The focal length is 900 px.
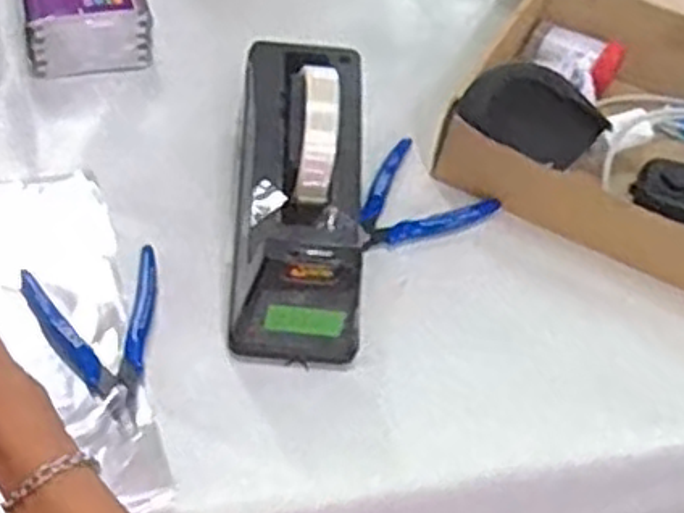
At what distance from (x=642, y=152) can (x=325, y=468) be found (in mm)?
354

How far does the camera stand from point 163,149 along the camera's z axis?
2.032 feet

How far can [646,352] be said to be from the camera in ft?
1.971

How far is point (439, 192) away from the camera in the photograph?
675 millimetres

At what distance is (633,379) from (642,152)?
19.5 centimetres

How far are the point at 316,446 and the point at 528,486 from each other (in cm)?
12.6

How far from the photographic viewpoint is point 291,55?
57.4 cm

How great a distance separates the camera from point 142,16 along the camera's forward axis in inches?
25.55

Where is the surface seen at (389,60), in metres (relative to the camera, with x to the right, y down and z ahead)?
(0.036, -0.159, 0.732)

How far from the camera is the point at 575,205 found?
627 millimetres

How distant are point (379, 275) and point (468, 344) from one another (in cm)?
7.0

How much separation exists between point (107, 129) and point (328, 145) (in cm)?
19.2

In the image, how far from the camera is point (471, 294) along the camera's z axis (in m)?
0.607

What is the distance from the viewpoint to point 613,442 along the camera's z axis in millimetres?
558

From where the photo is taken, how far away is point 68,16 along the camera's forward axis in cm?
62.6

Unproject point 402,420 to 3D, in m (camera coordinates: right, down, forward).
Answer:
(0.032, 0.094, 0.538)

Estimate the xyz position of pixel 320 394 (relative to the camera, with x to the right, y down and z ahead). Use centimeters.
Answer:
(-1.5, 8.1, 53.8)

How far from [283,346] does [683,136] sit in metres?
0.372
